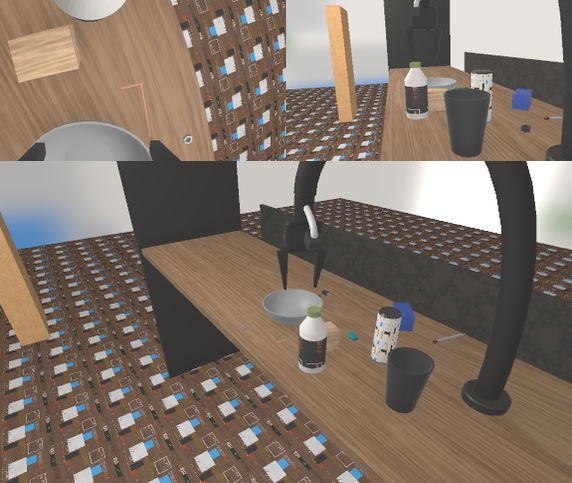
Operator: Is the block located at <45, 52> at a shallower depth than the hex key located at <144, 103>?
Robot: Yes.
Operator: From this vantage point, how far off is the spot at <34, 118>?
Robot: 27.7 cm.
Operator: What's nearer the camera in this picture, the spot at <284, 132> or the nut located at <188, 140>?
Robot: The nut located at <188, 140>.
Operator: Quick one: depth of the spot at <33, 99>?
Robot: 27.1 cm.
Operator: Where along the depth axis is the spot at <233, 145>, counting from the camera?
Robot: 138.5 cm.
